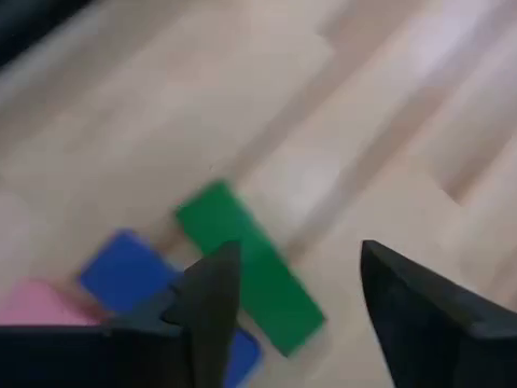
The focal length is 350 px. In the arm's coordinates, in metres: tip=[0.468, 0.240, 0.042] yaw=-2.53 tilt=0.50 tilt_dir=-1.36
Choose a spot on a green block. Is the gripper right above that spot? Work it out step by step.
Green block: at (217, 221)
Spot straight below the gripper: (281, 252)
Error right in the picture: about -0.025 m
Error up in the picture: about 0.013 m
Picture right, in the arm's axes = (cos(yaw), sin(yaw)) = (cos(-2.53), sin(-2.53)) = (-0.819, -0.574)
Picture up, in the arm's axes = (-sin(yaw), cos(yaw)) = (0.574, -0.819)
Move = error right * picture right + error up * picture up = -0.025 * (-0.819, -0.574) + 0.013 * (0.574, -0.819) = (0.028, 0.004) m
Goal = tip + move = (0.468, 0.240) + (0.028, 0.004) = (0.496, 0.244) m
Length of the move = sqrt(0.028^2 + 0.004^2) = 0.028 m
Lined up (within 0.02 m)? 0.028 >= 0.02, so no
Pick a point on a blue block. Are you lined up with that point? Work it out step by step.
Blue block: at (127, 274)
Spot straight below the gripper: (281, 252)
Error right in the picture: about -0.057 m
Error up in the picture: about -0.006 m
Picture right, in the arm's axes = (cos(yaw), sin(yaw)) = (cos(-2.53), sin(-2.53)) = (-0.819, -0.574)
Picture up, in the arm's axes = (-sin(yaw), cos(yaw)) = (0.574, -0.819)
Move = error right * picture right + error up * picture up = -0.057 * (-0.819, -0.574) + (-0.006) * (0.574, -0.819) = (0.043, 0.038) m
Goal = tip + move = (0.468, 0.240) + (0.043, 0.038) = (0.511, 0.278) m
Length of the move = sqrt(0.043^2 + 0.038^2) = 0.057 m
Lined up (within 0.02 m)? 0.057 >= 0.02, so no
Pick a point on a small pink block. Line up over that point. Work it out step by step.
Small pink block: at (35, 305)
Spot straight below the gripper: (281, 252)
Error right in the picture: about -0.088 m
Error up in the picture: about -0.017 m
Picture right, in the arm's axes = (cos(yaw), sin(yaw)) = (cos(-2.53), sin(-2.53)) = (-0.819, -0.574)
Picture up, in the arm's axes = (-sin(yaw), cos(yaw)) = (0.574, -0.819)
Move = error right * picture right + error up * picture up = -0.088 * (-0.819, -0.574) + (-0.017) * (0.574, -0.819) = (0.062, 0.064) m
Goal = tip + move = (0.468, 0.240) + (0.062, 0.064) = (0.530, 0.304) m
Length of the move = sqrt(0.062^2 + 0.064^2) = 0.089 m
Already lined up (within 0.02 m)? 0.089 >= 0.02, so no
